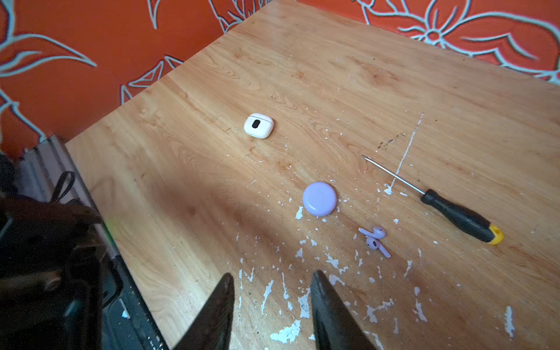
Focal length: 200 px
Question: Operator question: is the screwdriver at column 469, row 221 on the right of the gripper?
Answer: Yes.

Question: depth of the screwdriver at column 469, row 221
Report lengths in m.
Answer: 0.248

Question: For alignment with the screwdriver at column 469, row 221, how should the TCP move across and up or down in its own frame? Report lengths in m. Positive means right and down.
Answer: (0.251, 0.080)

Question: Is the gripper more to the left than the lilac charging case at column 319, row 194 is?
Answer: Yes.

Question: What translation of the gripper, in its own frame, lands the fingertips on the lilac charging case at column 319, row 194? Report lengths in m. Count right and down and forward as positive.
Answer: (0.072, 0.075, 0.181)

